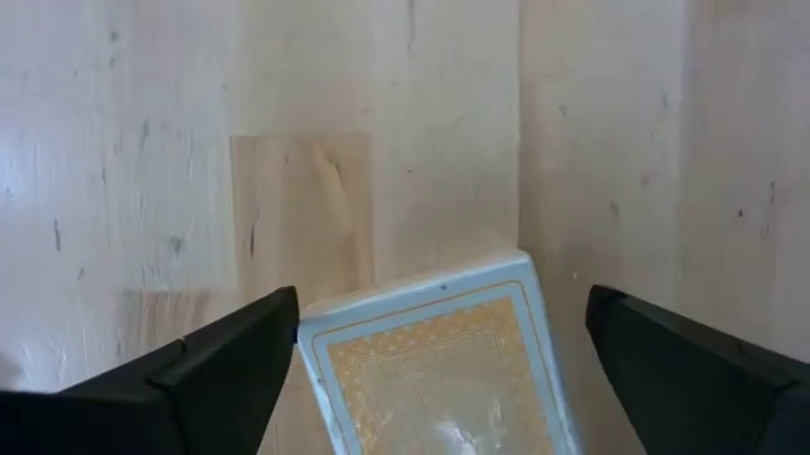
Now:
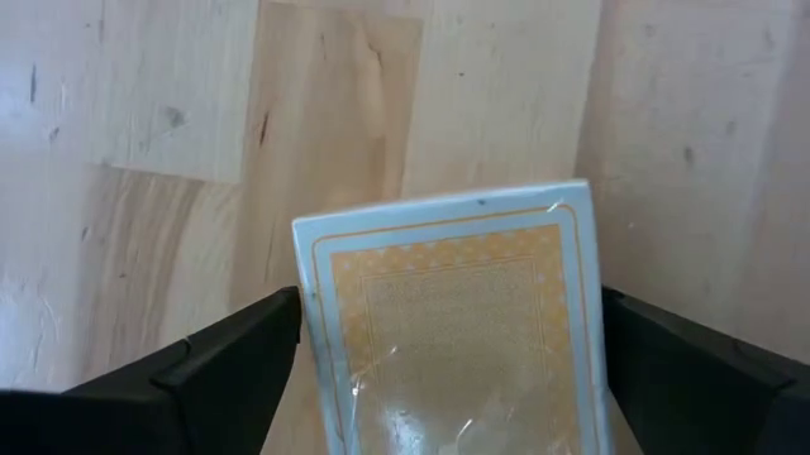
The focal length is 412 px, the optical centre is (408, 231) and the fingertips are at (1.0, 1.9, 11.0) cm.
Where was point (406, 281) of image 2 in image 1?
[392, 359]
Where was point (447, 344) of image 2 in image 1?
[433, 404]
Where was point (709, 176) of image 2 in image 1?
[634, 224]
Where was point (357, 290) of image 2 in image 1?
[353, 372]
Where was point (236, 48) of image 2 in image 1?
[217, 181]
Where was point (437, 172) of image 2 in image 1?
[402, 258]
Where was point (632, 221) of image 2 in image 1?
[575, 271]
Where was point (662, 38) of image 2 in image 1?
[575, 115]
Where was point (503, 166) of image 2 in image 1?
[457, 243]
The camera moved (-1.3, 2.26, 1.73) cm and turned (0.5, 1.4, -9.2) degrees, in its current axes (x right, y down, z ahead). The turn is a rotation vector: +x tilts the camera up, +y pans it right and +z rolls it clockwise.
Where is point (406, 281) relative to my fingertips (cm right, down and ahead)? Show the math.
In image 1: (392, 359)
Lens distortion: small
Corrected for the turn = (392, 359) rotated by (-0.5, -1.4, 9.2) degrees = (361, 358)
Disparity in y = 358 - 281 = 77 px
Pixels from centre = 358 - 231 = 127 px
Depth = (focal length * move down - pixels from centre * move ahead) / disparity = (412 * 2.26 - 127 * 1.73) / 77 = (931.12 - 219.71) / 77 = 711.41 / 77 = 9.2 cm
Right of the camera = (x - centre x) * depth / focal length = (406 - 408) * 9.2 / 412 = 0.0 cm
Down from the camera = (y - centre y) * depth / focal length = (281 - 231) * 9.2 / 412 = 1.1 cm
Offset = (right, down, depth) - fingertips = (0.0, 1.1, 9.2) - (1.0, 1.9, 11.0) = (-1.0, -0.8, -1.8) cm
Between the fingers? maybe
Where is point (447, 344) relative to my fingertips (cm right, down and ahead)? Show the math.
In image 1: (433, 404)
Lens distortion: small
Corrected for the turn = (433, 404) rotated by (-0.5, -1.4, 9.2) degrees = (395, 409)
Disparity in y = 409 - 344 = 65 px
Pixels from centre = 409 - 231 = 178 px
Depth = (focal length * move down - pixels from centre * move ahead) / disparity = (412 * 2.26 - 178 * 1.73) / 65 = (931.12 - 307.94) / 65 = 623.18 / 65 = 9.6 cm
Right of the camera = (x - centre x) * depth / focal length = (447 - 408) * 9.6 / 412 = 0.9 cm
Down from the camera = (y - centre y) * depth / focal length = (344 - 231) * 9.6 / 412 = 2.6 cm
Offset = (right, down, depth) - fingertips = (0.9, 2.6, 9.6) - (1.0, 1.9, 11.0) = (-0.1, 0.7, -1.4) cm
Between the fingers? yes
